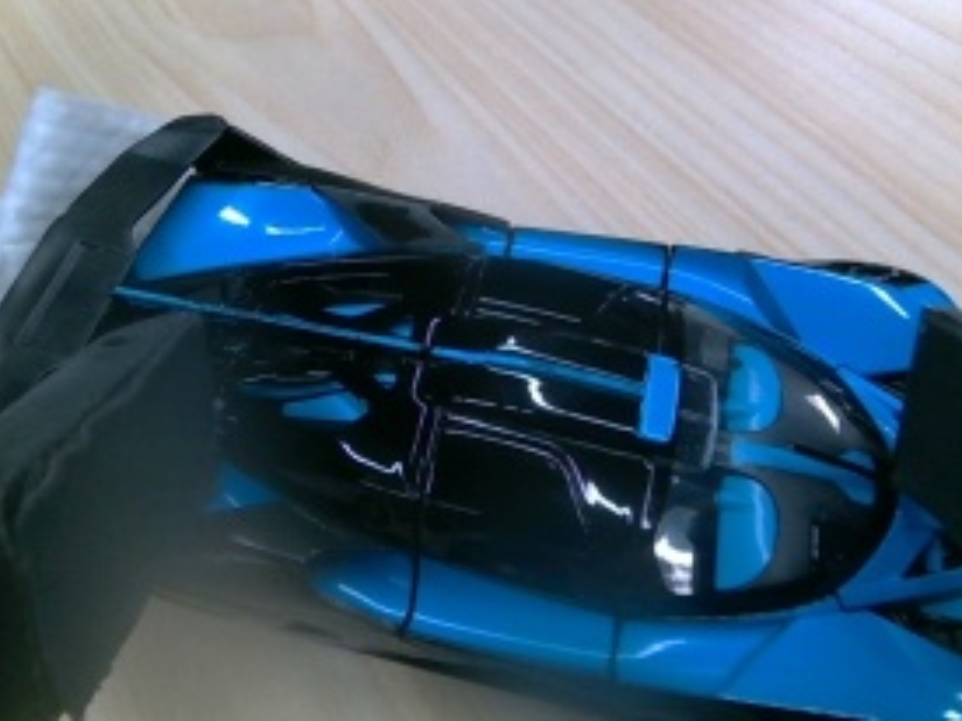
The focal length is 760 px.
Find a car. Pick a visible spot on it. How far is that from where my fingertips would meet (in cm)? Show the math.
Where the fingertips would meet: pixel (544, 358), depth ≈ 11.2 cm
Car: pixel (561, 425), depth ≈ 8.9 cm
Ahead = object depth - fingertip depth = 8.9 - 11.2 = -2.3 cm
Right of the fingertips ≈ 0.0 cm
Down from the fingertips ≈ 0.6 cm
Straight-line distance = √(ahead² + right² + down²) = √((-2.3)² + 0.0² + 0.6²) = 2.4 cm
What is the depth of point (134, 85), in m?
0.176
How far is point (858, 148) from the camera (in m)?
0.158
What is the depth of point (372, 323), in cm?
9.9
